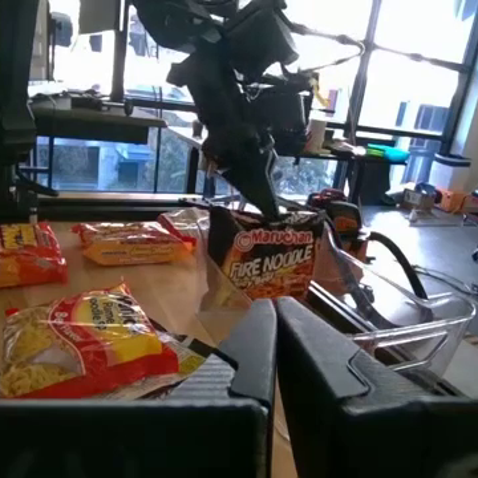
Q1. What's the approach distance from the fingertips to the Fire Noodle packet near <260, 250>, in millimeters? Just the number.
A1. 344

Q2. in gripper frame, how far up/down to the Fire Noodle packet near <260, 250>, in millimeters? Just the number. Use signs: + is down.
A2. 121

